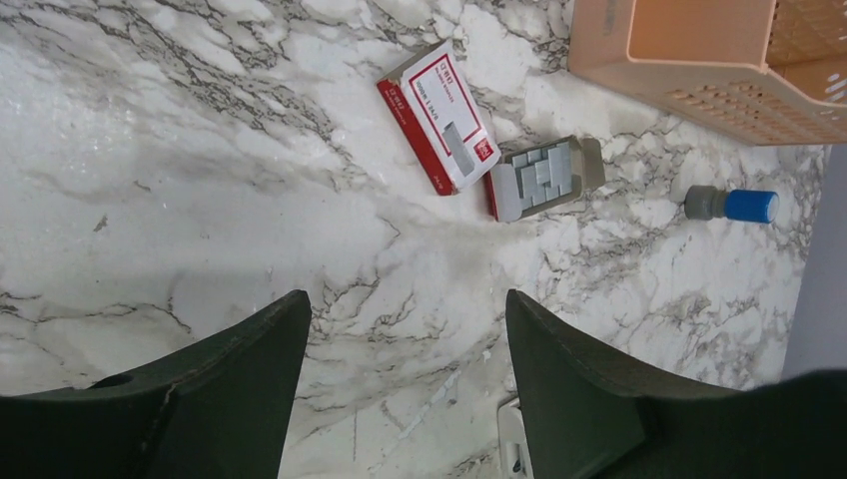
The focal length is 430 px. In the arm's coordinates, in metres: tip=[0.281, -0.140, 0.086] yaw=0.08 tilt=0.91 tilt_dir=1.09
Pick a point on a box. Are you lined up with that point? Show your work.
Box: pixel (424, 90)
Where the gripper would land, going straight down: (324, 265)
Offset right in the image ≈ 0.046 m
Offset up in the image ≈ 0.084 m
Image right, in the arm's axes = (cos(yaw), sin(yaw)) = (cos(0.08), sin(0.08)) = (0.997, 0.080)
Image up, in the arm's axes = (-sin(yaw), cos(yaw)) = (-0.080, 0.997)
Move = offset right × image right + offset up × image up = 0.046 × (0.997, 0.080) + 0.084 × (-0.080, 0.997) = (0.039, 0.087) m
Target = tip + move = (0.281, -0.140) + (0.039, 0.087) = (0.320, -0.053) m
Length of the move = √(0.039² + 0.087²) = 0.095 m
Lined up (within 0.02 m)? 0.095 ≥ 0.02, so no
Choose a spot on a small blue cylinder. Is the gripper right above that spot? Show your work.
Small blue cylinder: pixel (751, 205)
Where the gripper would land, going straight down: (324, 265)
Offset right in the image ≈ 0.349 m
Offset up in the image ≈ 0.020 m
Image right, in the arm's axes = (cos(yaw), sin(yaw)) = (cos(0.08), sin(0.08)) = (0.997, 0.080)
Image up, in the arm's axes = (-sin(yaw), cos(yaw)) = (-0.080, 0.997)
Move = offset right × image right + offset up × image up = 0.349 × (0.997, 0.080) + 0.020 × (-0.080, 0.997) = (0.346, 0.048) m
Target = tip + move = (0.281, -0.140) + (0.346, 0.048) = (0.627, -0.092) m
Length of the move = √(0.346² + 0.048²) = 0.349 m
Lined up (within 0.02 m)? 0.349 ≥ 0.02, so no
